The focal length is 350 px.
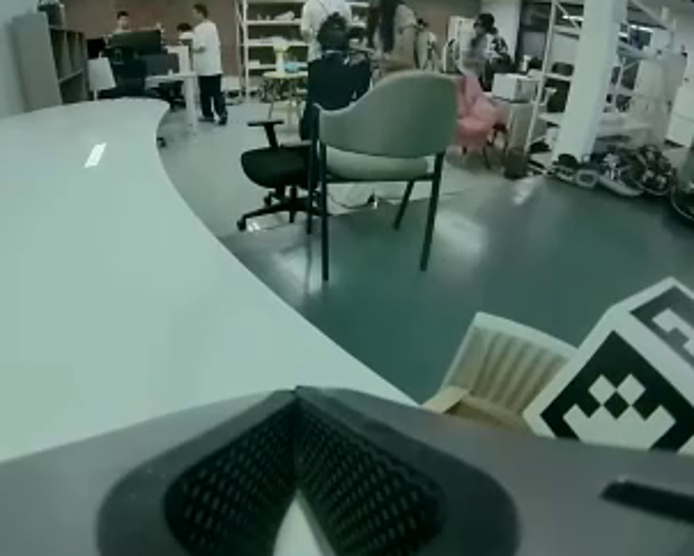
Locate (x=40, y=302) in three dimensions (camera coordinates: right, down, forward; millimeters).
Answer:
(-155, 19, 139)

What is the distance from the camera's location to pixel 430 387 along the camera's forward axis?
1042mm

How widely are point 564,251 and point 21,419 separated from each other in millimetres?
2128

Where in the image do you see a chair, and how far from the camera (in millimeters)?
[380, 136], 1008 millimeters

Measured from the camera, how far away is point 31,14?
0.691 meters

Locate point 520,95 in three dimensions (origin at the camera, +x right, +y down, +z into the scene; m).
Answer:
(2.054, -2.001, 3.488)

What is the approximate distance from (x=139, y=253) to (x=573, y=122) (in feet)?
11.867

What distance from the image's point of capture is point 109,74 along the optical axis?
57.43 inches

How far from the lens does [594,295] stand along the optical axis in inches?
58.32

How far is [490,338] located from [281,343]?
18.6 centimetres

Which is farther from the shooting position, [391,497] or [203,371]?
[203,371]

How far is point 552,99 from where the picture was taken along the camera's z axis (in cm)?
344.0

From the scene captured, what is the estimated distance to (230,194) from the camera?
2240 millimetres

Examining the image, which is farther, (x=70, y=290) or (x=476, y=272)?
(x=476, y=272)

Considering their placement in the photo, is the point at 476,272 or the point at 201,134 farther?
the point at 201,134

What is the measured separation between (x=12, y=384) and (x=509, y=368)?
315 millimetres

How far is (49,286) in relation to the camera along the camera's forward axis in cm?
14.8

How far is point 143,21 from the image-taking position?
12.484ft
